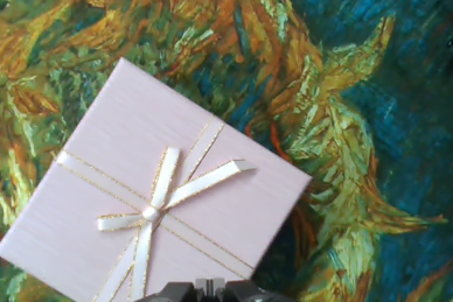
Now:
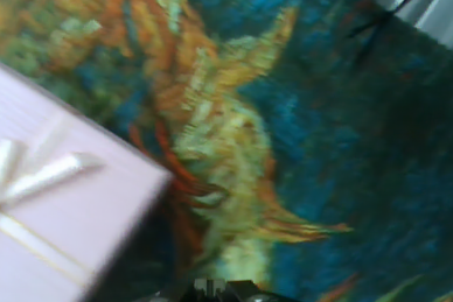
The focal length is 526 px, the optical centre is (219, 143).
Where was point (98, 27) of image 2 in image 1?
[213, 35]
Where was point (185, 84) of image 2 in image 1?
[295, 89]
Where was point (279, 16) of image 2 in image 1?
[378, 26]
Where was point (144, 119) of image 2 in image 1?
[258, 122]
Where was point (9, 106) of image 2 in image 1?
[172, 114]
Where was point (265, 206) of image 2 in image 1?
[371, 201]
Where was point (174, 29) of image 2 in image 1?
[282, 37]
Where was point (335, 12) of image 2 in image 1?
[429, 22]
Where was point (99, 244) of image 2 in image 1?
[255, 240]
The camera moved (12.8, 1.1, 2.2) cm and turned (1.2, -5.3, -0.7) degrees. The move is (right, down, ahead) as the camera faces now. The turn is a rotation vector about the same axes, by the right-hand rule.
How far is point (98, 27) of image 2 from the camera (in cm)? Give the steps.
In image 1: (213, 35)
Lens distortion: small
Corrected for the turn = (213, 35) rotated by (-1.2, 5.3, 0.7) degrees = (263, 46)
Disparity in x = 263 - 98 = 165 px
Pixels from centre = 263 - 219 = 44 px
Depth = (focal length * move right - pixels from centre * move ahead) / disparity = (526 * 12.8 - 44 * 2.2) / 165 = (6732.8 - 96.8) / 165 = 6636 / 165 = 40.2 cm
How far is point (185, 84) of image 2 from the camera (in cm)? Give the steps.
In image 1: (295, 89)
Lens distortion: small
Corrected for the turn = (295, 89) rotated by (-1.2, 5.3, 0.7) degrees = (346, 100)
Disparity in x = 346 - 185 = 161 px
Pixels from centre = 346 - 219 = 127 px
Depth = (focal length * move right - pixels from centre * move ahead) / disparity = (526 * 12.8 - 127 * 2.2) / 161 = (6732.8 - 279.4) / 161 = 6453.4 / 161 = 40.1 cm
